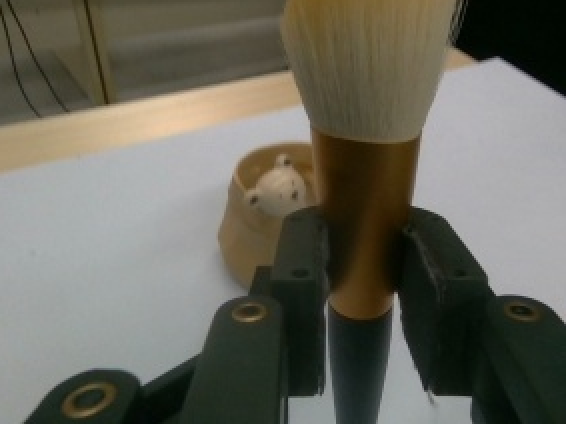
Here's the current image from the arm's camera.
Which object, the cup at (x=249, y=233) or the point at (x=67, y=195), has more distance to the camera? The point at (x=67, y=195)
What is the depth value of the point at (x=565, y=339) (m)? 0.059 m
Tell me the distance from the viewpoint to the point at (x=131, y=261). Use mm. 311 mm
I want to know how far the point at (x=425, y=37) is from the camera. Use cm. 6.6 cm
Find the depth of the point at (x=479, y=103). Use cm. 53.8 cm
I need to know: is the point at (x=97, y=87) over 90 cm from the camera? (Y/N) Y
